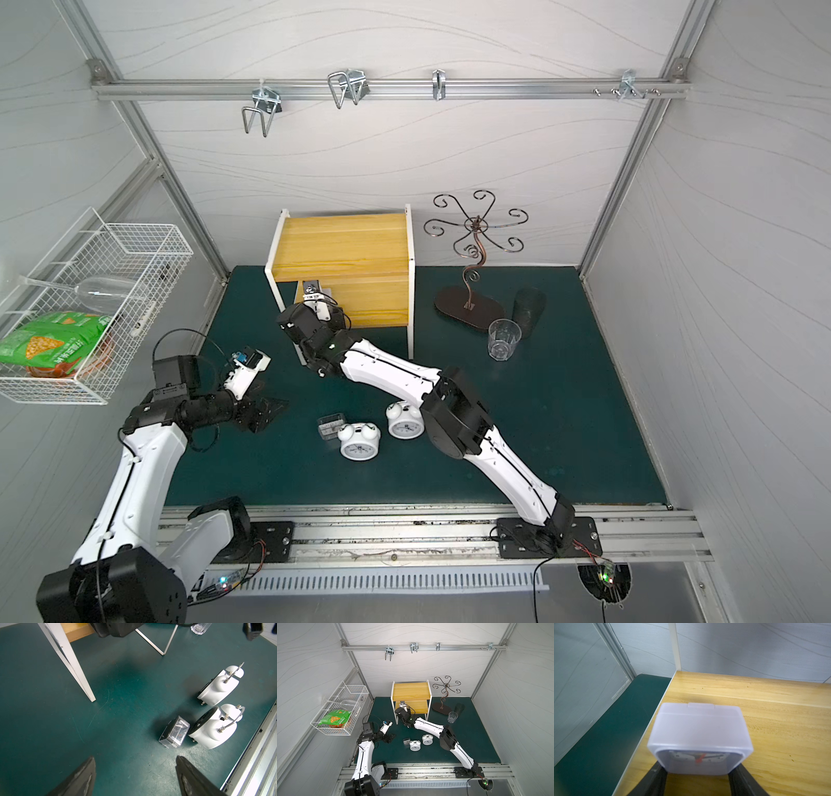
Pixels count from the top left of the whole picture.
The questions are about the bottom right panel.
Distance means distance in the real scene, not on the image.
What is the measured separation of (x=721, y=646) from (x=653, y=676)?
1.153 feet

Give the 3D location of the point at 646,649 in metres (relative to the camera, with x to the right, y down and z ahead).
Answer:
(-0.195, -0.212, 0.381)

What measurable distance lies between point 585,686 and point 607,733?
0.542 feet

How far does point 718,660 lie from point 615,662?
42.0cm

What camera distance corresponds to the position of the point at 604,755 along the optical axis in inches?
10.63

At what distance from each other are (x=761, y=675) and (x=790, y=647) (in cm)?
10.3

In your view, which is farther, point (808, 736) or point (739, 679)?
point (739, 679)

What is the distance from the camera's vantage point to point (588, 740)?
0.966ft

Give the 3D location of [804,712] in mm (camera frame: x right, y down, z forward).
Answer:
(147, 6, 131)

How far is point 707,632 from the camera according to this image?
300 millimetres

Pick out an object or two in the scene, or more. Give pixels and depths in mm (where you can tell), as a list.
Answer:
- shelf (771, 715): 129 mm
- square clock (699, 733)

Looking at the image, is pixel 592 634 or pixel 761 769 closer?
pixel 761 769

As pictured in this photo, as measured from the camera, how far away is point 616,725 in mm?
328

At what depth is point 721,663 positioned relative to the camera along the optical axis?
0.361m

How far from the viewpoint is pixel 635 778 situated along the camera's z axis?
9.1cm

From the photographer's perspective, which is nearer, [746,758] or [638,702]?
[746,758]

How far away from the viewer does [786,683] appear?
0.535 feet

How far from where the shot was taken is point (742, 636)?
0.292m
